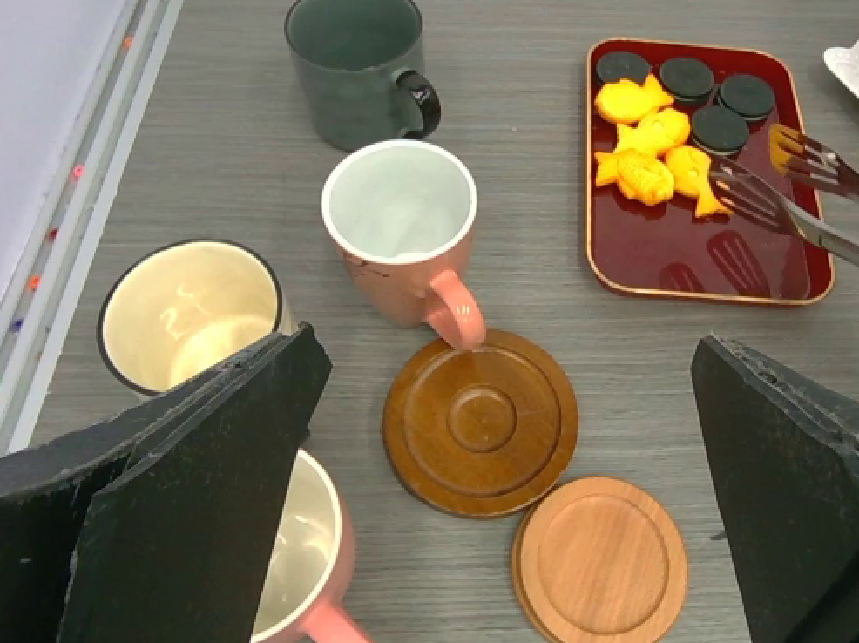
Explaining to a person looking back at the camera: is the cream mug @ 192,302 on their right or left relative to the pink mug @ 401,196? Right.
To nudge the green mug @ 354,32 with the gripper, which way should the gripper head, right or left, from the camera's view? Left.
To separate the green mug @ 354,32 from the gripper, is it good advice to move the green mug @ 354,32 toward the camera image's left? Yes.
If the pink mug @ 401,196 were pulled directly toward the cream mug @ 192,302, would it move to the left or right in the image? Left.
